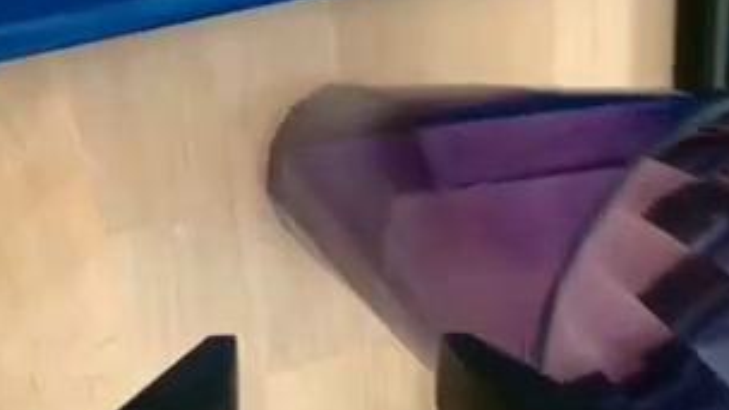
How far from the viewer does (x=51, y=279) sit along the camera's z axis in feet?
0.771

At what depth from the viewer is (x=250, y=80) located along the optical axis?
0.250 meters

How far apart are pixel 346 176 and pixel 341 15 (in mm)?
74

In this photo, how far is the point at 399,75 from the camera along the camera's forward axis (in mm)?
275

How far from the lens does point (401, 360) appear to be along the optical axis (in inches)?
12.27

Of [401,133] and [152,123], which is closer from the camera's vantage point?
[401,133]

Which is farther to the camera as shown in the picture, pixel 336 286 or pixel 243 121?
pixel 336 286

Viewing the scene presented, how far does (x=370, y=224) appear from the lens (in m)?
0.195

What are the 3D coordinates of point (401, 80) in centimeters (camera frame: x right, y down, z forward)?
(1.2, -4.3, 27.6)

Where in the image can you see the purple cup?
(569,279)

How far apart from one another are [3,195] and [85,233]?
0.028 meters

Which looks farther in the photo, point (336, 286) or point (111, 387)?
point (336, 286)

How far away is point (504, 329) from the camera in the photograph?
14.6 centimetres

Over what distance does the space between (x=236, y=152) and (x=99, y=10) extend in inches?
2.75

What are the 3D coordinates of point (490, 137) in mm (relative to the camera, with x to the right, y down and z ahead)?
(25, -14, 167)

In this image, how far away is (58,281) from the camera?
237 millimetres

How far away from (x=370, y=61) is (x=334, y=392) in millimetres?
126

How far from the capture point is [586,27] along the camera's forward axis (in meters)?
0.309
